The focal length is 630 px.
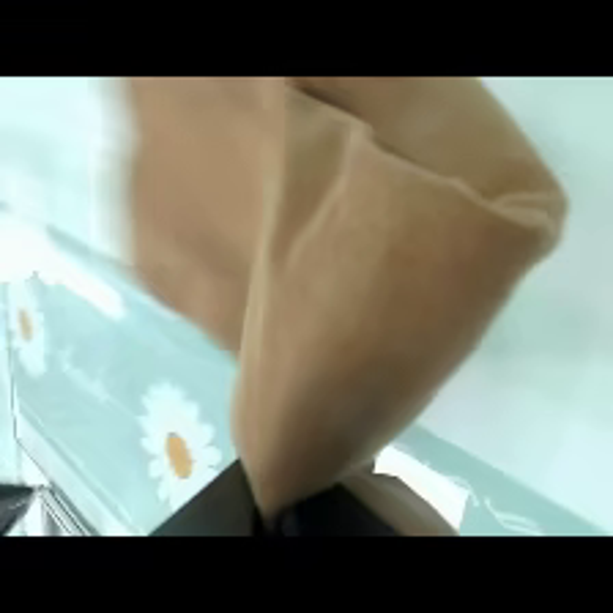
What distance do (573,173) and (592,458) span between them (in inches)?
4.15

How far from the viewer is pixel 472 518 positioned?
28.7 centimetres

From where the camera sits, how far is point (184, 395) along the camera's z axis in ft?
1.562

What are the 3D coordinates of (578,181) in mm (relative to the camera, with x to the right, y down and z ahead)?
(108, -55, 218)

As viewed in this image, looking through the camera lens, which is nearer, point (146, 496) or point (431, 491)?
point (431, 491)

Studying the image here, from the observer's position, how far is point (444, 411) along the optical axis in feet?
0.939

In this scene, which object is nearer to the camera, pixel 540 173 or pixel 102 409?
pixel 540 173

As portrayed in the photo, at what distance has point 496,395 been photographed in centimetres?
26.3

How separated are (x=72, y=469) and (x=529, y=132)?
24.77 inches

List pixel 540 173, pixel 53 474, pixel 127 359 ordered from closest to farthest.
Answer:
1. pixel 540 173
2. pixel 127 359
3. pixel 53 474

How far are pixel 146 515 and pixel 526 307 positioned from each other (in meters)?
0.442

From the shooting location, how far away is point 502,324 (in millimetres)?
254

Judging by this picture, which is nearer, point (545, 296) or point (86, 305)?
point (545, 296)

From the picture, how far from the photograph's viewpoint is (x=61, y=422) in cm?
71.4

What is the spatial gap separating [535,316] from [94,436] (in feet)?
1.646

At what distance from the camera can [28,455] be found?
84.3 cm

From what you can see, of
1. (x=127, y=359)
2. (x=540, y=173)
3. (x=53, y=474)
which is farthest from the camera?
(x=53, y=474)

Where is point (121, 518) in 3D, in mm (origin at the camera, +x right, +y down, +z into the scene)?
(-147, 181, 638)

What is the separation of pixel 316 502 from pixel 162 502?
431 mm

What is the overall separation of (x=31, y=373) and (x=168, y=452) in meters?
0.315

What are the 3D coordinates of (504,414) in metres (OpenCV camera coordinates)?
(0.100, 0.031, 0.262)

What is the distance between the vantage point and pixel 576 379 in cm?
23.5

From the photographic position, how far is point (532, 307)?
242mm
